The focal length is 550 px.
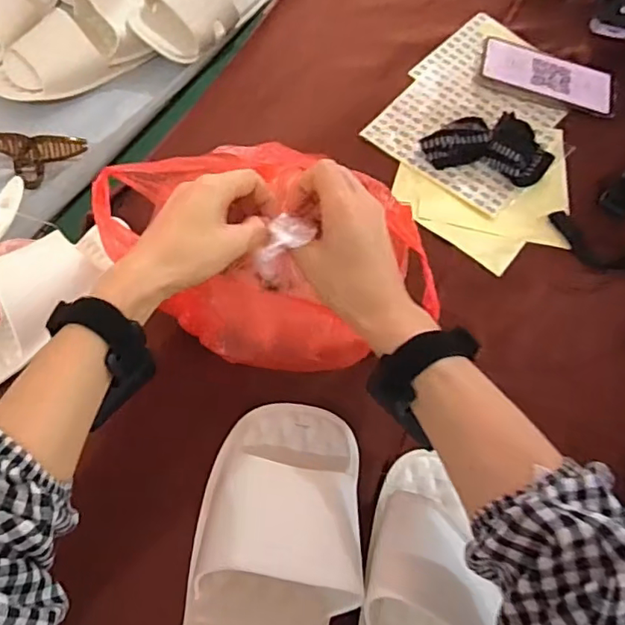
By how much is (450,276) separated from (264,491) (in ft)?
0.98

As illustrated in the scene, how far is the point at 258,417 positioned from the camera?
43.5 cm

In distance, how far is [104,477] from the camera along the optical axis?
43.2 centimetres

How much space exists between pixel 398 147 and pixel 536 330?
0.799 ft

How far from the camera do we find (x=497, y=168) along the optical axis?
64.2 centimetres

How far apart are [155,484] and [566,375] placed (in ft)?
1.26

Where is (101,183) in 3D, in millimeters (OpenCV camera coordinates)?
(-172, -104, 431)

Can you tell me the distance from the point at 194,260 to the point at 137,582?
26.3cm

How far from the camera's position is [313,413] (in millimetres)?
446

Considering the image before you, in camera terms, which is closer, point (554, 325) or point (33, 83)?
point (554, 325)

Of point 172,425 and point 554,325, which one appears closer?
point 172,425

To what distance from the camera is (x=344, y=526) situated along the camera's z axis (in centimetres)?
38.4

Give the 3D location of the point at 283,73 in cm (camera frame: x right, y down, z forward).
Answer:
(-3.9, -27.7, 66.2)

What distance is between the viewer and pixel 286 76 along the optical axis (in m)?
0.66

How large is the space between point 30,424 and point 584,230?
569 mm

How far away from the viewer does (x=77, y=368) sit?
0.974ft

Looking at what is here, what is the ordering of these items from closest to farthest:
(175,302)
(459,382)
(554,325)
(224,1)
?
1. (459,382)
2. (175,302)
3. (554,325)
4. (224,1)

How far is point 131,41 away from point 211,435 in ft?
1.86

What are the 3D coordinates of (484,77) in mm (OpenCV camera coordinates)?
(196, -276, 711)

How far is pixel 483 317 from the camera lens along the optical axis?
1.836 feet

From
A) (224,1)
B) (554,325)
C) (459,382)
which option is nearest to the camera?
(459,382)

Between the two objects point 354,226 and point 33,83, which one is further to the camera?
point 33,83

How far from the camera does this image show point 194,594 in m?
0.37
